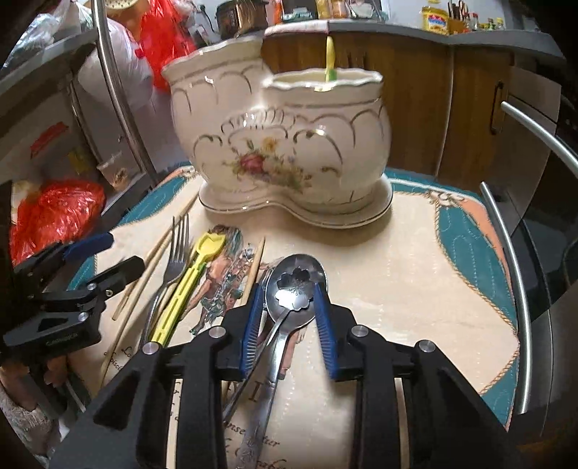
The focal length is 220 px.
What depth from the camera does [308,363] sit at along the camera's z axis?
11.4 centimetres

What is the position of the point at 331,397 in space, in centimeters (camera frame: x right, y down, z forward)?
(2.5, 8.8, 9.7)

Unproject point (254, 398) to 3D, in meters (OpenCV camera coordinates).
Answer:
(-0.018, 0.092, 0.101)

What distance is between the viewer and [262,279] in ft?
0.529

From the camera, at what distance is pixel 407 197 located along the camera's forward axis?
0.196 metres

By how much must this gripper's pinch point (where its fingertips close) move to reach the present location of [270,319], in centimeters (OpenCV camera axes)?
(-1.2, 1.7, 0.9)

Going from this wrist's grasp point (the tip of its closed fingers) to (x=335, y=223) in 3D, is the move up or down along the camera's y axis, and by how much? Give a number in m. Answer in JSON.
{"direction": "up", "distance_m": 0.047}

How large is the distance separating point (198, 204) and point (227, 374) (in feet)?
0.691

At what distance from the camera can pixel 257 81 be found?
126 mm

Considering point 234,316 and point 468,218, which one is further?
point 468,218

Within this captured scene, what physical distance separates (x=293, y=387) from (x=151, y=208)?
0.260 metres

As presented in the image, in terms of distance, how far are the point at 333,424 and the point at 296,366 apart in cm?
4.3

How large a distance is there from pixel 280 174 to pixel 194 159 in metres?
0.071

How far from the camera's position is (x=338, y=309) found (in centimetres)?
9.8

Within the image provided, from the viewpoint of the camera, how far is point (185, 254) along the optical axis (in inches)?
7.28

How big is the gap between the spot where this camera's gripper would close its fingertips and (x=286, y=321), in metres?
0.018

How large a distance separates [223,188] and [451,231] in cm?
20.5

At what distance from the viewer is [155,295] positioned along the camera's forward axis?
0.159 m

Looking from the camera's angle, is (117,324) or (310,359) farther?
(117,324)

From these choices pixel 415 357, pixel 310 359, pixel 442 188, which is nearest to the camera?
pixel 415 357

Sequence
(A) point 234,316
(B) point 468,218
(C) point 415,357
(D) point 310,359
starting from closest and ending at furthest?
(C) point 415,357
(A) point 234,316
(D) point 310,359
(B) point 468,218

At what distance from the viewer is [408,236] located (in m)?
0.164

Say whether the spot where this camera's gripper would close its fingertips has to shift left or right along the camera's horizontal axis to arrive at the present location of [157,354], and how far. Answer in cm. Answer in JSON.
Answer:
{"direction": "left", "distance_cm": 4.8}

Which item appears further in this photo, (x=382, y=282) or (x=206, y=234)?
(x=206, y=234)

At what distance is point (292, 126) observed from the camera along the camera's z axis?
0.120 metres

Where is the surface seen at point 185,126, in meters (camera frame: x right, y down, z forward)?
(-0.074, -0.081, 0.137)

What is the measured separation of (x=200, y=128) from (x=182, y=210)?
128 mm
